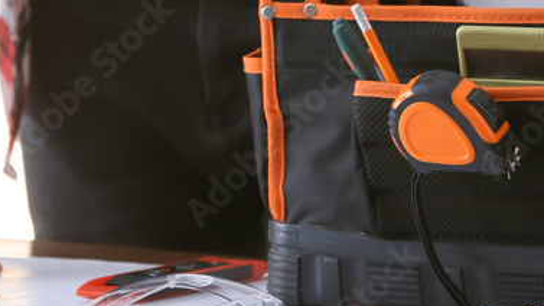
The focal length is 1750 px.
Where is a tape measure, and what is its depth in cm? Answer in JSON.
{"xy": [452, 127], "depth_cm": 113.4}
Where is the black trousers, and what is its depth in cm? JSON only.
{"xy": [137, 97], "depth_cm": 161.3}
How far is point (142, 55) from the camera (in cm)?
160.6
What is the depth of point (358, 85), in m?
1.186
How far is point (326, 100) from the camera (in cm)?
121.8
